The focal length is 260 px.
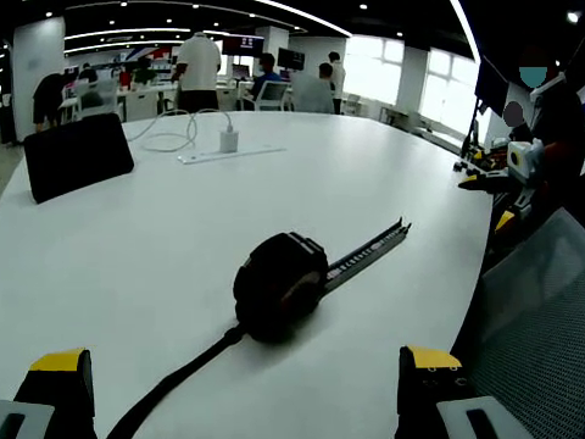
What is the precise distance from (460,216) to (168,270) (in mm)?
647

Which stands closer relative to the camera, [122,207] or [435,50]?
[122,207]

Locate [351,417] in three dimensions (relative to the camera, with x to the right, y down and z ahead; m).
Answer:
(0.055, 0.159, 0.163)

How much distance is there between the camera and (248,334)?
8.62 inches

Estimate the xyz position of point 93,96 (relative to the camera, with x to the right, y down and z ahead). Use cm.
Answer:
(-213.8, -140.2, 200.2)

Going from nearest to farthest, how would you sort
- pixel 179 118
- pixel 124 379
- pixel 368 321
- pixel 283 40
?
pixel 124 379
pixel 368 321
pixel 179 118
pixel 283 40

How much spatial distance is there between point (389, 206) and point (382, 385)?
0.385 meters

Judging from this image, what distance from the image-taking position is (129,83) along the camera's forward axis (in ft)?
8.953

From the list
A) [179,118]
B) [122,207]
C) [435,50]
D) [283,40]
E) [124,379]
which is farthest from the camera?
[283,40]

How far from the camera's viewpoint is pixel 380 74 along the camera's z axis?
5.063 metres

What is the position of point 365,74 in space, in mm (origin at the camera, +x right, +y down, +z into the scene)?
(1824, -3407, 5339)

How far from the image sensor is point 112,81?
2.069m

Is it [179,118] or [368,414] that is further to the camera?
[179,118]

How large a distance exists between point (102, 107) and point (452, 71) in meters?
5.950

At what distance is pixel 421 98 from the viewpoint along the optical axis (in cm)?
457.5

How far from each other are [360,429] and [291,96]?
1.741 m

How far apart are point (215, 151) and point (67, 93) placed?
5.042 m

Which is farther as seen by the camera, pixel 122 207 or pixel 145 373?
pixel 122 207

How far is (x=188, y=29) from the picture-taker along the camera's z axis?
190.00 inches

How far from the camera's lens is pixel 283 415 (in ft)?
0.521

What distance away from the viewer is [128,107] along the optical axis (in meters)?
2.525

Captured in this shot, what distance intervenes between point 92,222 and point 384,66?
247.50 inches

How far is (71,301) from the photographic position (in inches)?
7.37
